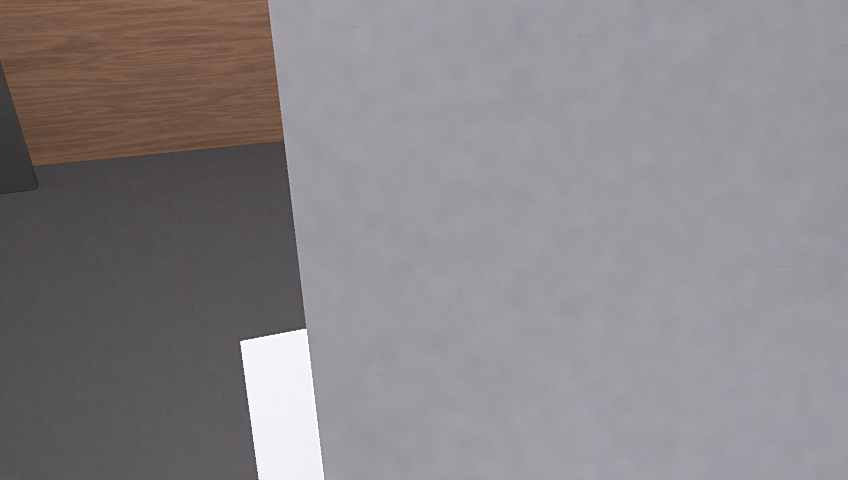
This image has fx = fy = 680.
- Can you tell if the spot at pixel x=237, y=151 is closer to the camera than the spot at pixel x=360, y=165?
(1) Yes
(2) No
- (2) No
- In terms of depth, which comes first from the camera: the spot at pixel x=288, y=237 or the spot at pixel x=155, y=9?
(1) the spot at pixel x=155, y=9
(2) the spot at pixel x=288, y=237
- (2) the spot at pixel x=288, y=237
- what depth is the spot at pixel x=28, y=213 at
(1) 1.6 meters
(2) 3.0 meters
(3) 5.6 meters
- (2) 3.0 meters
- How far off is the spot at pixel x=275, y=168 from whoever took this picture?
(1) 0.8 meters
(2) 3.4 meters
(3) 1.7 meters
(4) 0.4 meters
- (2) 3.4 meters
